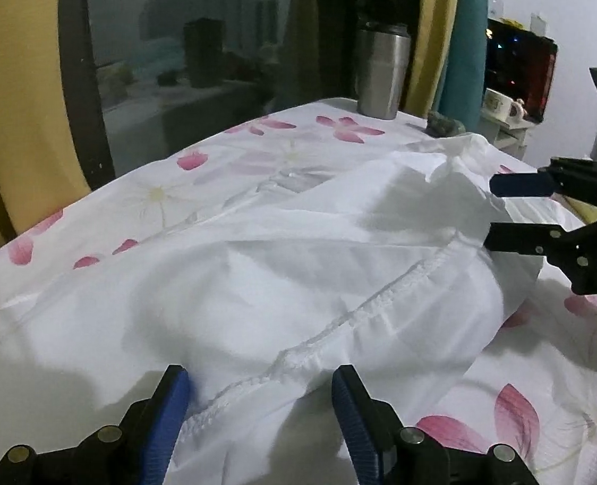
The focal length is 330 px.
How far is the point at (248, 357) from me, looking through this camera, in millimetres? 115 millimetres
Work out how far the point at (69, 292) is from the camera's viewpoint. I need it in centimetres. 14.6 centimetres
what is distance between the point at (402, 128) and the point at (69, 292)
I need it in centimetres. 47.5 centimetres
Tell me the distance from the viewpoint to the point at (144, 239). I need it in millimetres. 229 millimetres
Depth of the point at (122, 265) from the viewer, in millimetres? 156 millimetres
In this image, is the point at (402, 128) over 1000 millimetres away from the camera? nope
